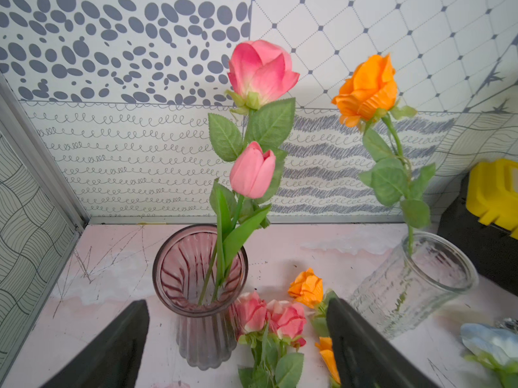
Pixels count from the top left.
wrist view, how much up or down to line the jaws with the orange tulip seen at 367,92? Estimate: 70 mm up.
How far is the pink tulip seen at 255,165 from the fingertips, broken down into sideways, up-down and forward-back? 16 mm right, 21 mm up and 113 mm forward in the gripper frame.
the pink rose stem seen at 212,259 less than 300 mm from the end effector fingertips yes
You're trying to reach the orange tulip seen at 367,92. Move left or right? Right!
Tell me whether the jaws would still fall short of the orange tulip seen at 367,92 once pushed 71 mm along their axis. yes
